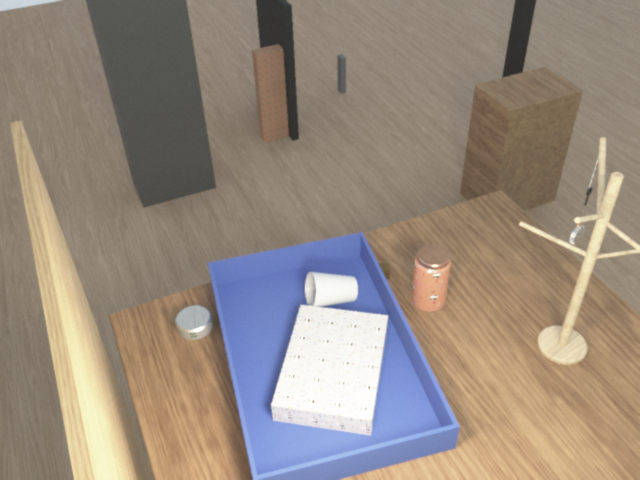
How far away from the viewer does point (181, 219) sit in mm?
3090

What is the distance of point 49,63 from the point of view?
14.318 ft

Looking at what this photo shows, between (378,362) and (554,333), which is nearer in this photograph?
(378,362)

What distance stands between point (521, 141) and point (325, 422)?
6.008 feet

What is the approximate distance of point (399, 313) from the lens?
4.881 feet

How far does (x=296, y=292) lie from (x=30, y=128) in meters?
2.733

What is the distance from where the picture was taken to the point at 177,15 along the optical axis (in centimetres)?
267.8

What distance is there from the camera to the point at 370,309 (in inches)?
62.87

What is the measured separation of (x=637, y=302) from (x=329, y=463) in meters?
1.874

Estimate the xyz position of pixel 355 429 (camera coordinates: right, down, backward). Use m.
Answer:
(0.071, 0.381, -1.332)

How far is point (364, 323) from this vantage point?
1490 millimetres

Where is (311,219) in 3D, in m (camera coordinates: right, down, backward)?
(-0.039, -0.095, -3.065)

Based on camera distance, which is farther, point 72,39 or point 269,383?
point 72,39

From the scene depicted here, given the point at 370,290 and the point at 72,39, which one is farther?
the point at 72,39

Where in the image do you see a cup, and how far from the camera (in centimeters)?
[329,289], 152.7 centimeters

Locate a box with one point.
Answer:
(332, 370)

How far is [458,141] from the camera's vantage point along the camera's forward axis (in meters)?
3.530

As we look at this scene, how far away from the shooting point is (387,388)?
1.422 m

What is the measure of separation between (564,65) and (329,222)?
2115 mm
